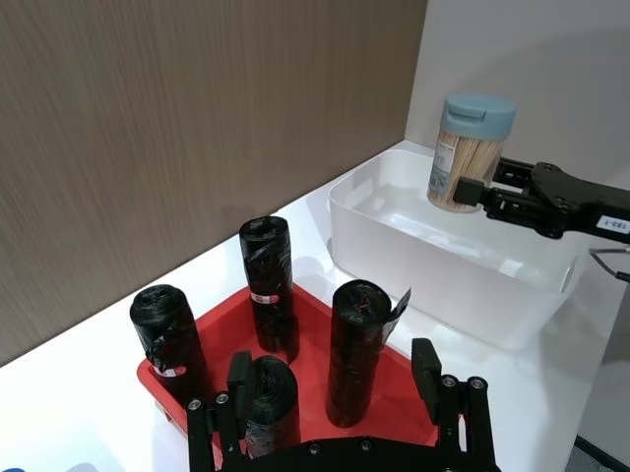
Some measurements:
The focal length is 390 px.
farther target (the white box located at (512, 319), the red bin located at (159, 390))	the white box
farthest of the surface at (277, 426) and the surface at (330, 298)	the surface at (330, 298)
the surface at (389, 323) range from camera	28.0 centimeters
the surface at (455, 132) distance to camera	28.1 centimeters
